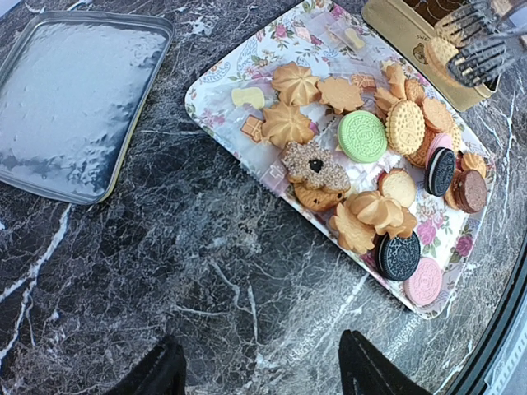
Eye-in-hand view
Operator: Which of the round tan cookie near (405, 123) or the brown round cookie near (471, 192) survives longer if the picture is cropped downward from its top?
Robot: the brown round cookie
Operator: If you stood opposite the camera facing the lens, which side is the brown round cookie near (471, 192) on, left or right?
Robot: left
